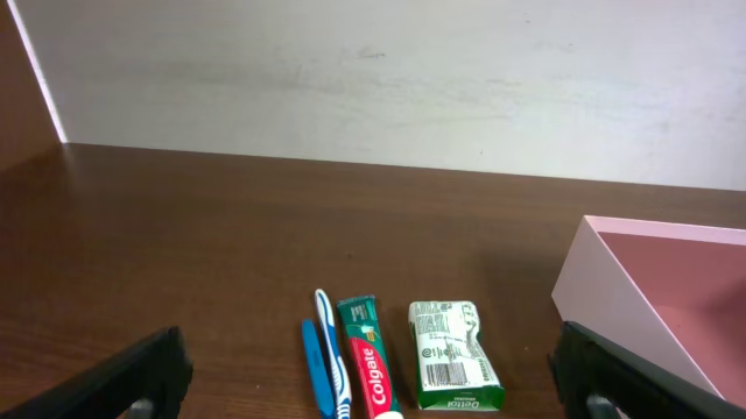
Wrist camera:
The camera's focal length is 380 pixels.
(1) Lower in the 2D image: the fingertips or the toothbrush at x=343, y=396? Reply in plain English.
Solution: The toothbrush at x=343, y=396 is lower in the 2D image.
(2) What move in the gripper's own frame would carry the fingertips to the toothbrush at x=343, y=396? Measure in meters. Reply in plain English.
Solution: The fingertips will meet the toothbrush at x=343, y=396 after a gripper-frame move of 0.02 m to the left, 0.15 m down and 0.10 m forward.
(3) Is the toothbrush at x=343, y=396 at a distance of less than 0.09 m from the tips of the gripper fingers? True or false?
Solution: false
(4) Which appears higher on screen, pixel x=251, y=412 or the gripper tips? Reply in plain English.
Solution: In the image, the gripper tips appear higher than pixel x=251, y=412.
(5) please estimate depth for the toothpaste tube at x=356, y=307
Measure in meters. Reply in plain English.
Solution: Approximately 0.33 m.
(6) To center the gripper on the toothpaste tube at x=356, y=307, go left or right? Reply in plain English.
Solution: Going by the photo, left.
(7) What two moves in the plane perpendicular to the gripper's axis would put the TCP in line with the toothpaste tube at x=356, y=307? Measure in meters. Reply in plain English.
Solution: You'd move 0.02 m to the left and 0.15 m down.
